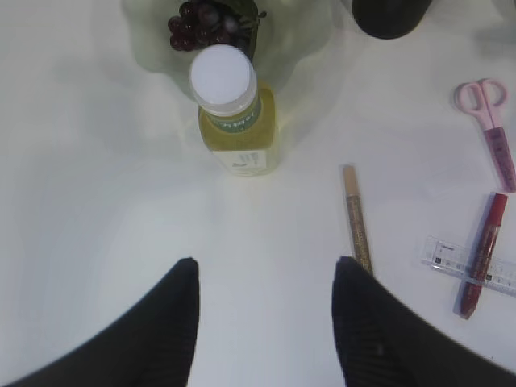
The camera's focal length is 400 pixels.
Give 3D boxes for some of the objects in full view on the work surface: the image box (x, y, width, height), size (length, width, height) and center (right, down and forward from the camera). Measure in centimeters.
1. bottle with white cap: [190, 44, 88, 132], [5.7, 5.3, 20.1], [-1.3, -5.2, 33.5] cm

